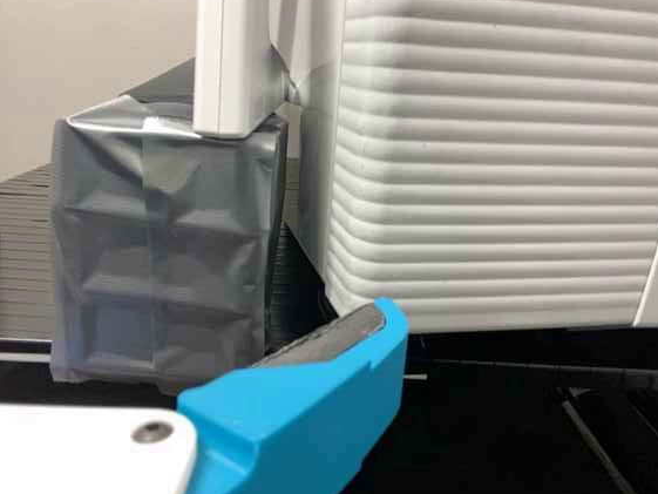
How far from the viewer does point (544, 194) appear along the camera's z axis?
0.192 meters

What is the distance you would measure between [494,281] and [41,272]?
0.938 ft

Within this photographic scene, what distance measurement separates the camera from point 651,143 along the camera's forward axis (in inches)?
7.60

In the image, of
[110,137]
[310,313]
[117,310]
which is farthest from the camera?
[310,313]

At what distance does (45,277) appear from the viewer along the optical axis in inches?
12.99

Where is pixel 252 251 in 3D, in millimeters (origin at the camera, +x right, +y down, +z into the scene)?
(-32, 2, 211)

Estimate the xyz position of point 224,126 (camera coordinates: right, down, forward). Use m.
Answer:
(-0.038, -0.044, 0.185)

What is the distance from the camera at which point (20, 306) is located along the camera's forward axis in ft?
0.961

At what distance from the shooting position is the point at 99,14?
68.6 centimetres

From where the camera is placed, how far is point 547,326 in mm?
213

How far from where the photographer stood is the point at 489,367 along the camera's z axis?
270 mm

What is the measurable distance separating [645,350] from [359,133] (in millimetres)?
215

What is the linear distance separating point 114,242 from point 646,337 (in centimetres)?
28.6

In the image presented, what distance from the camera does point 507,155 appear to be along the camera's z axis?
0.608 ft

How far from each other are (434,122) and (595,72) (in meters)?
0.057

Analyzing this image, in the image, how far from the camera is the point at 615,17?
0.175 metres

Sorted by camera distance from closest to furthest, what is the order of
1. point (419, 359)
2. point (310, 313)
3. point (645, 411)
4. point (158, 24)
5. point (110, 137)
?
1. point (110, 137)
2. point (419, 359)
3. point (310, 313)
4. point (645, 411)
5. point (158, 24)

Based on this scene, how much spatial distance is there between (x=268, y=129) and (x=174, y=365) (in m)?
0.114

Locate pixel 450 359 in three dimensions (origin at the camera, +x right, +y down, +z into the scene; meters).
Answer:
(0.064, 0.059, 0.270)

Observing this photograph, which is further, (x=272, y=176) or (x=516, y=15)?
(x=272, y=176)

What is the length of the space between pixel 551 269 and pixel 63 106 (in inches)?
29.12

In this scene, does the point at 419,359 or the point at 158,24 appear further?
the point at 158,24

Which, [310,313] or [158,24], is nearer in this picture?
[310,313]
